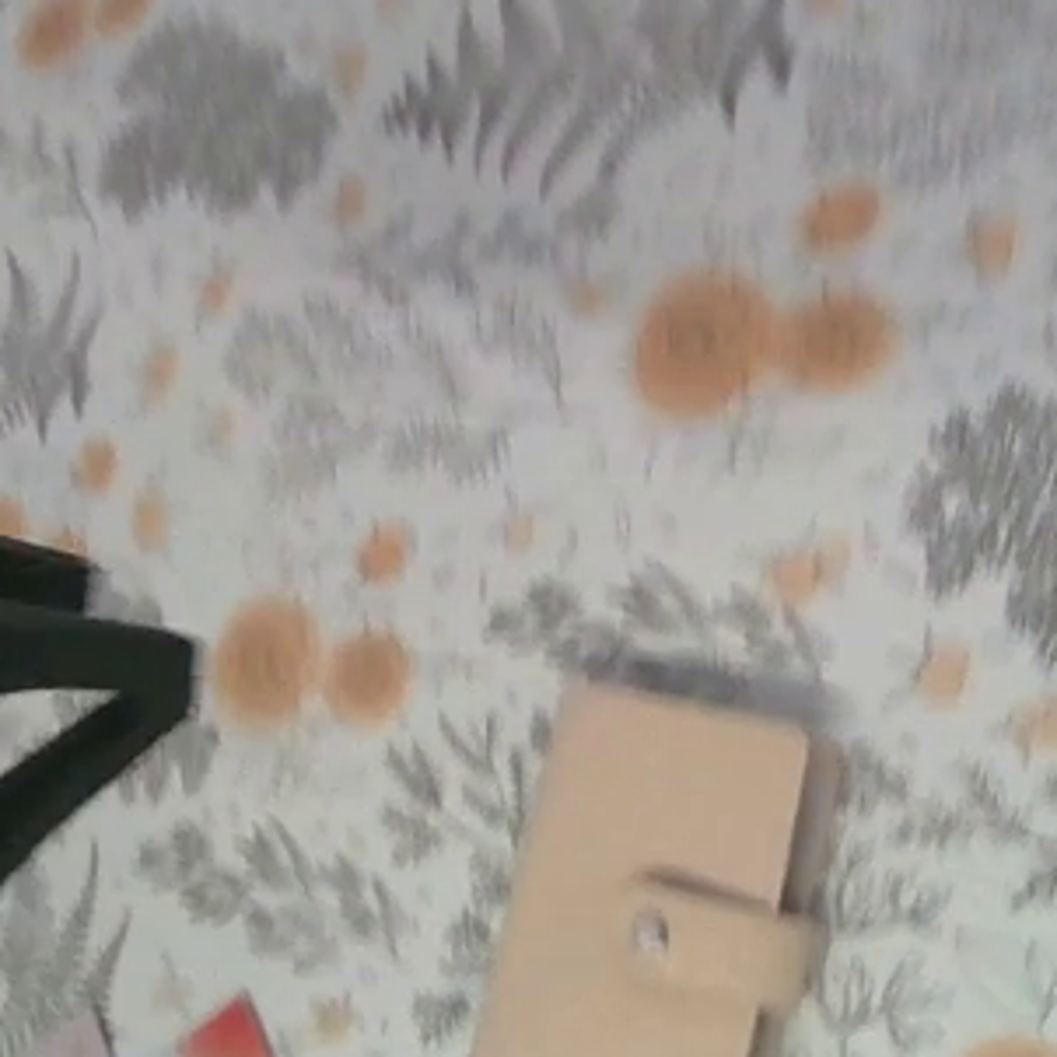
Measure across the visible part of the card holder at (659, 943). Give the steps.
True size ≈ 8.1 cm
Opposite edges: (515, 883), (812, 964)
Apparent size = √((812 − 515)² + (964 − 883)²) = 308 px
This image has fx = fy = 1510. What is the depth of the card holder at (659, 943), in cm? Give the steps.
Distance from the camera = focal length × true size ÷ apparent size = 1510 × 8.1 ÷ 308 = 39.7 cm
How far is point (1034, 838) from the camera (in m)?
0.354
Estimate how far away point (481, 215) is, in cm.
50.2
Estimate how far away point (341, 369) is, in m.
0.509
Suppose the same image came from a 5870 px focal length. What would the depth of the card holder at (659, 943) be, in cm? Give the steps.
Distance from the camera = focal length × true size ÷ apparent size = 5870 × 8.1 ÷ 308 = 154.4 cm
